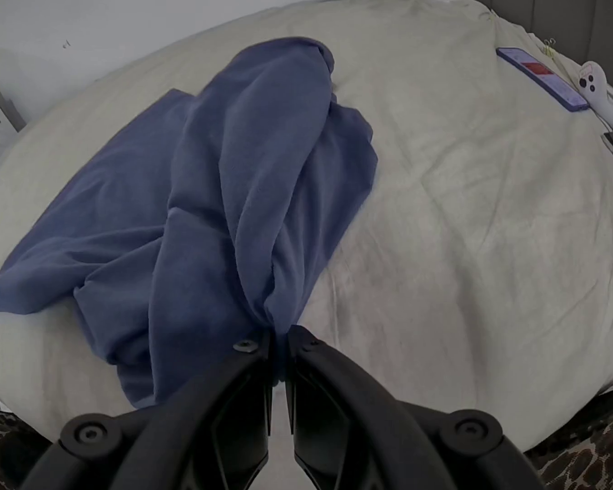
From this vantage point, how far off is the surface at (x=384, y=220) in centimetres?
15.9

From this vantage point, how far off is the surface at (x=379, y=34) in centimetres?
31.7

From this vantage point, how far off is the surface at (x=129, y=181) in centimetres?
21.3

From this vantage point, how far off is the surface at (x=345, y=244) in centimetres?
15.5

